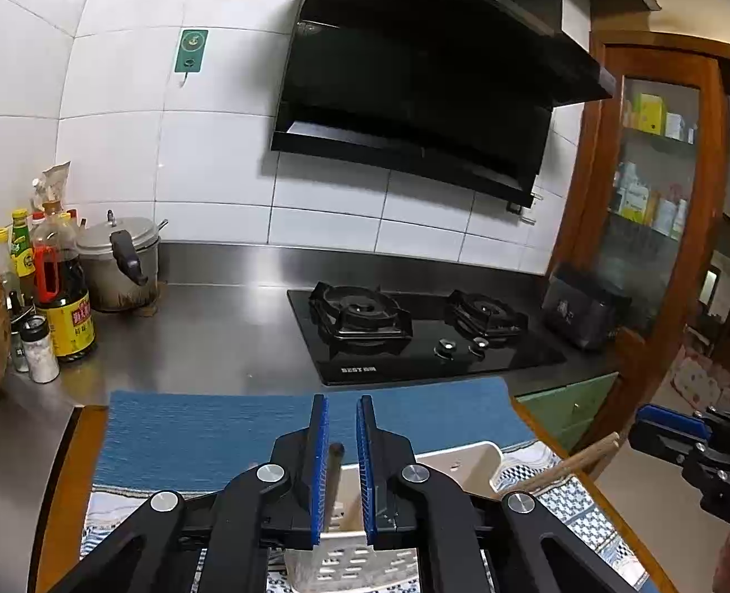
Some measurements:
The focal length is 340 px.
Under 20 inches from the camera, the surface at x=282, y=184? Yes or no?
no
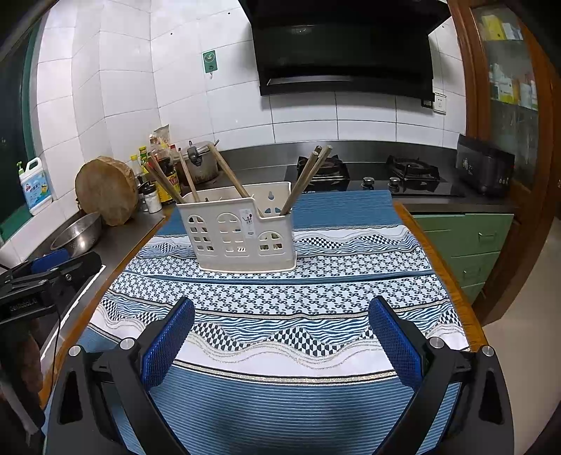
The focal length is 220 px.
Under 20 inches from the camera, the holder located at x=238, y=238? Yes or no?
yes
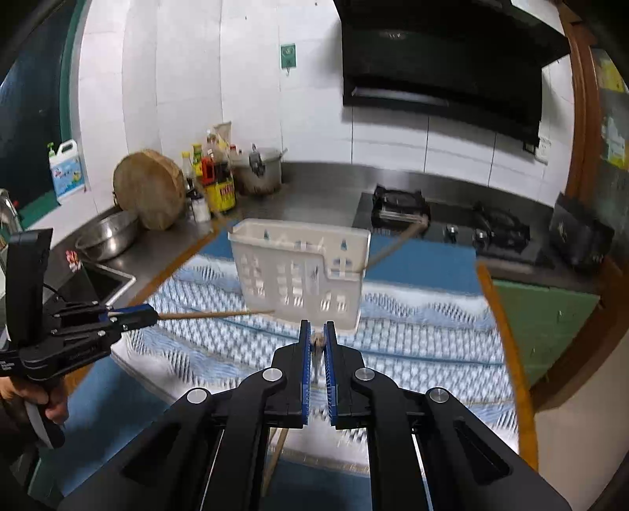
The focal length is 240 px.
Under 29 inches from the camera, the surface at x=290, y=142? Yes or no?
no
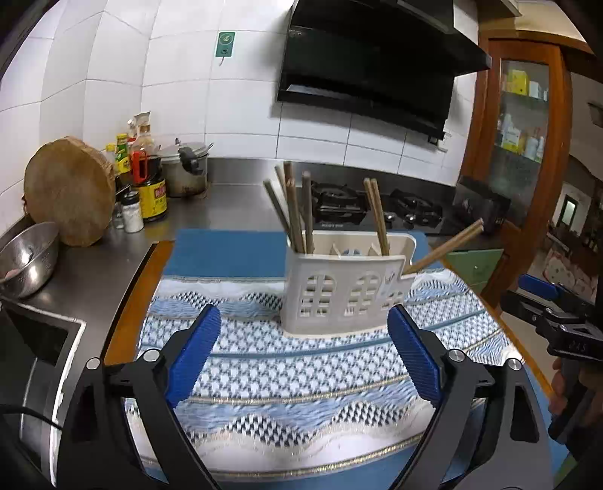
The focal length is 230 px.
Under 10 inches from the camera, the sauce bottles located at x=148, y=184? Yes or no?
no
